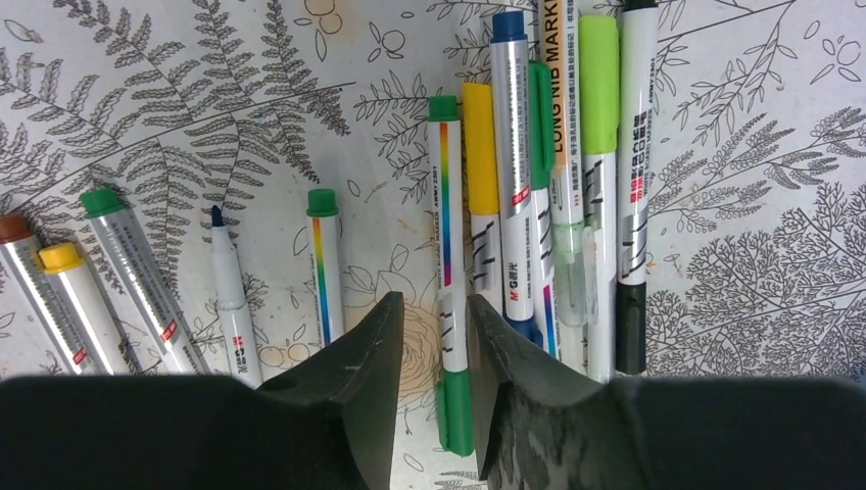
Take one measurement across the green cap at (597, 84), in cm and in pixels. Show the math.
Physical size: about 1.2 cm
Opposite edges: (580, 85), (618, 84)
Apparent size = sqrt((618 - 580)^2 + (85 - 84)^2) = 38 px
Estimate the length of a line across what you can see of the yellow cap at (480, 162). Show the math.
Physical size: about 4.1 cm
Opposite edges: (476, 84), (484, 214)
Apparent size = sqrt((484 - 476)^2 + (214 - 84)^2) = 130 px
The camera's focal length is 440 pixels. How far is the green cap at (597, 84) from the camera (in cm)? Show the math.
Depth = focal length * physical size / apparent size = 440 * 1.2 / 38 = 13.9 cm
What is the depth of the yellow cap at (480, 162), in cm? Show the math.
Depth = focal length * physical size / apparent size = 440 * 4.1 / 130 = 13.9 cm
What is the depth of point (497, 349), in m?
0.09
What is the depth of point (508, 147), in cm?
13.7
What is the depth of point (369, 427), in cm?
7.6
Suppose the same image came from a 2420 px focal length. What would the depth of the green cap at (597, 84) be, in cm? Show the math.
Depth = focal length * physical size / apparent size = 2420 * 1.2 / 38 = 76.4 cm
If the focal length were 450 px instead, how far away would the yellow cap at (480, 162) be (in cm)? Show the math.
Depth = focal length * physical size / apparent size = 450 * 4.1 / 130 = 14.2 cm
